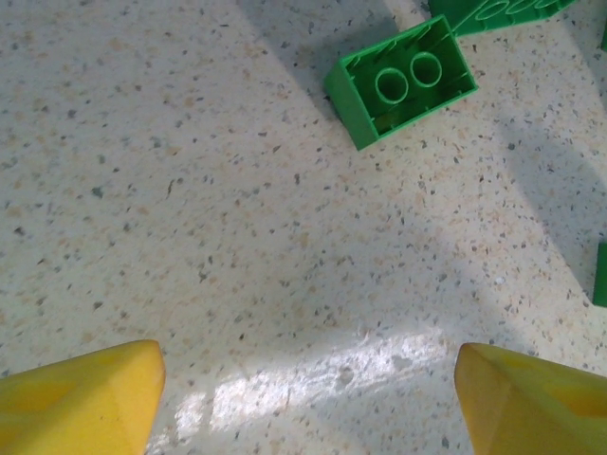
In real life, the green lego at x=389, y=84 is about 51mm long.
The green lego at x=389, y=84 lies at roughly 139mm from the camera.
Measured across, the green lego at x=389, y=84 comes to 31mm.
